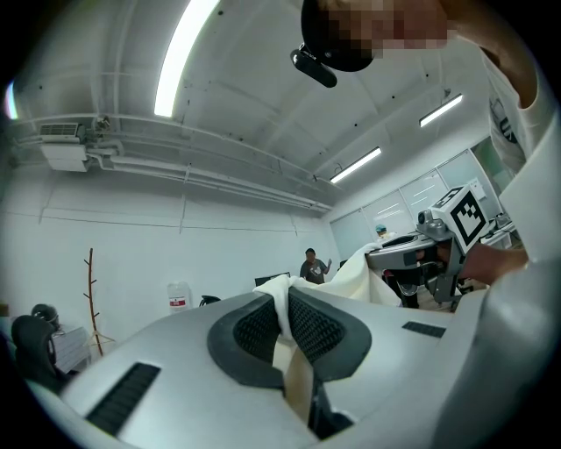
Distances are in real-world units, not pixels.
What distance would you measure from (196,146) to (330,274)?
3894 millimetres

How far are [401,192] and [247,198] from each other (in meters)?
3.57

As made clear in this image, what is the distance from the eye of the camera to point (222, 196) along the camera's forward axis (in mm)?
2318

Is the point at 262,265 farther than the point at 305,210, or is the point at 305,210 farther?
the point at 305,210

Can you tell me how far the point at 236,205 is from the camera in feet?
8.03

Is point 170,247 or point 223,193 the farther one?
point 223,193

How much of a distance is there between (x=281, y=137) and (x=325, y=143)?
107.1cm

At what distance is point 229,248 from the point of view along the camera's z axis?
203.7 cm

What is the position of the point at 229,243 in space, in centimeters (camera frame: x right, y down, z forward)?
(-85.0, 32.2, 207.1)

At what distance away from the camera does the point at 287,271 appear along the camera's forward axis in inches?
99.93

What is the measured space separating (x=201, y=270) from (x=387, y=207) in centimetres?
404.3

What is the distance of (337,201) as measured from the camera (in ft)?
12.67

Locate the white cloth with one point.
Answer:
(282,308)

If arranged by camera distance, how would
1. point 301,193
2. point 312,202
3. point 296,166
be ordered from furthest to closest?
point 301,193 → point 312,202 → point 296,166

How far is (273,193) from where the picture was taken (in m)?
2.55

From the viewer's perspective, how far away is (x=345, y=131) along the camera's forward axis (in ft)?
8.09

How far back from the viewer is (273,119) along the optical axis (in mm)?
2019

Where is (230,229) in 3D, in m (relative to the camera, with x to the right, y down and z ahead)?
(-0.862, 0.097, 2.189)
